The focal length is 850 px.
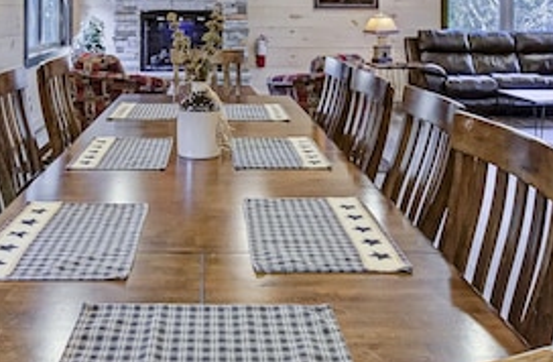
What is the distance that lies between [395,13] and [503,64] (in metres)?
1.37

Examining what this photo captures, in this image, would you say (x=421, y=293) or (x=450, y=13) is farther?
(x=450, y=13)

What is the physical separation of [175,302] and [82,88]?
206 inches

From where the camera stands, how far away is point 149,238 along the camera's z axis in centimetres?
158

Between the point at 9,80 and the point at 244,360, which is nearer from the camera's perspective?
the point at 244,360

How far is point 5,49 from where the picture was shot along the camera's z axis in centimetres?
632

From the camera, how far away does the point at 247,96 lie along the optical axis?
167 inches

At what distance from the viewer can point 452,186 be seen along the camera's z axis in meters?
1.72

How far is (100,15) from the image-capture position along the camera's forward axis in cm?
935

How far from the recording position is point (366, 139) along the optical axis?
2.76 meters

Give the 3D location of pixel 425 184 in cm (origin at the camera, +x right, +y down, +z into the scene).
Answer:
(35, 1, 205)

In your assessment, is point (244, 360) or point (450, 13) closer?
point (244, 360)

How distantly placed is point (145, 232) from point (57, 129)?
1.90m

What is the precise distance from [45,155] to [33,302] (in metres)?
2.69

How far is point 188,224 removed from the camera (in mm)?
1692

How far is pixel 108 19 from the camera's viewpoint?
9344 mm

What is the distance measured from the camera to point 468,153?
164cm

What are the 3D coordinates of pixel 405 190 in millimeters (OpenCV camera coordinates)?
(339, 24, 2279)

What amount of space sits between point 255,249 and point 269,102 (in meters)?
2.39

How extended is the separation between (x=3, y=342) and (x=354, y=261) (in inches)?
24.4

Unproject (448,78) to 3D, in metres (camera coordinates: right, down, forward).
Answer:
(1.87, -1.13, 9.48)

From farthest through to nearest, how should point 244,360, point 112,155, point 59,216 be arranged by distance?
point 112,155
point 59,216
point 244,360

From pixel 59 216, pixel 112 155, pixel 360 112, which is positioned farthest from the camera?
pixel 360 112
